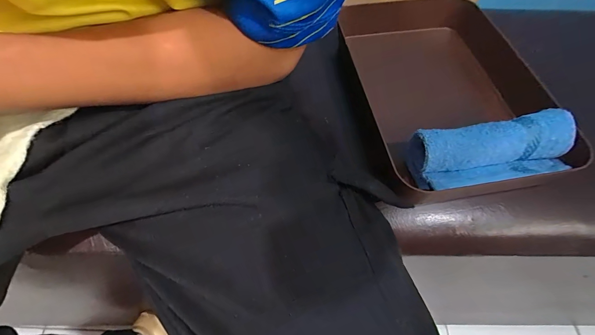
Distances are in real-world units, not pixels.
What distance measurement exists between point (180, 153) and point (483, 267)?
0.338 m

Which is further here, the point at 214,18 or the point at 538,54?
the point at 538,54

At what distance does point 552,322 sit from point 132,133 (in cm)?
98.2

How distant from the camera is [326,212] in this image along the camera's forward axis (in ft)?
0.758

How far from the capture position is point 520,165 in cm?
31.2

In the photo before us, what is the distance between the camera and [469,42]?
435mm

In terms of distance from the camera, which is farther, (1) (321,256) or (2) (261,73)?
(2) (261,73)

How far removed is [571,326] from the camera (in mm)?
734

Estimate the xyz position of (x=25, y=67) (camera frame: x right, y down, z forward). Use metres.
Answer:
(-0.169, -0.062, 0.198)

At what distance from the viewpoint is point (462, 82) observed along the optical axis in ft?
1.468

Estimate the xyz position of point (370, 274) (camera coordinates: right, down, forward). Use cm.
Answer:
(5.1, 7.5, 22.3)

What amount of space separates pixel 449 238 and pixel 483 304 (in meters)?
0.250

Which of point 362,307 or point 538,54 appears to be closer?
point 362,307

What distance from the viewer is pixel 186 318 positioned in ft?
0.730

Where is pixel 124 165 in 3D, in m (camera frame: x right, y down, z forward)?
(-0.128, -0.001, 0.236)

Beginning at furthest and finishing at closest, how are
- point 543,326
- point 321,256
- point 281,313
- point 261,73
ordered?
1. point 543,326
2. point 261,73
3. point 321,256
4. point 281,313

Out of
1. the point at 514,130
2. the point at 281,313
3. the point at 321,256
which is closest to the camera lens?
the point at 281,313

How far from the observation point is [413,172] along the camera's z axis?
1.045 feet

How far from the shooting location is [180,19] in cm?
21.9

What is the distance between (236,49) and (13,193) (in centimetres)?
19.1

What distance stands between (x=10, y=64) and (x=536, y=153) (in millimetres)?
430

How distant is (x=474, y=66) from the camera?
408 millimetres

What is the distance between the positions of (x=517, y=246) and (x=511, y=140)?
11.4cm
